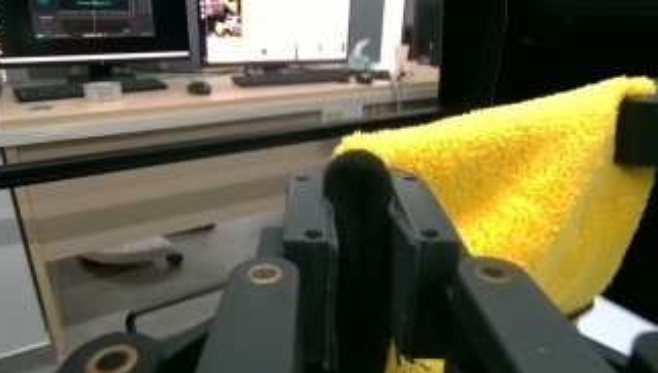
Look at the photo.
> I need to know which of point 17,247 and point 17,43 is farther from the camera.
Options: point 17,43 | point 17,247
point 17,43
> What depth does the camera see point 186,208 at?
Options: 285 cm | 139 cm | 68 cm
139 cm
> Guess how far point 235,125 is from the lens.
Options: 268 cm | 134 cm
134 cm
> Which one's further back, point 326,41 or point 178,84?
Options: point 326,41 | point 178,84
point 326,41
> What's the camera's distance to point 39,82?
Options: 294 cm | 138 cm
138 cm
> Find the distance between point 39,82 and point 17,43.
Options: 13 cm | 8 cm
13 cm
